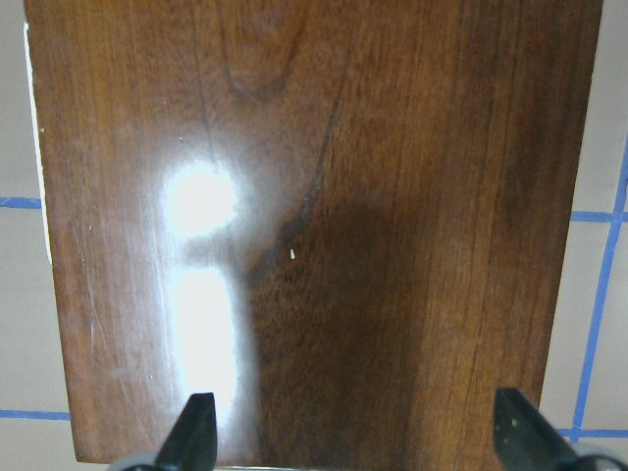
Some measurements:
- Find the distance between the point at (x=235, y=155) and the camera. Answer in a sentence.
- It's about 21.7 cm away.
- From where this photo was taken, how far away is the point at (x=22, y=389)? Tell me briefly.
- 48.7 cm, roughly.
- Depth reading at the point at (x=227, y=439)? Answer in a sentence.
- Its depth is about 25.7 cm.
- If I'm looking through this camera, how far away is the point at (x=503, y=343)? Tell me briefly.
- Estimated at 24.0 cm.
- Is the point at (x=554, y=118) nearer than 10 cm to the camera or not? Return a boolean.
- false
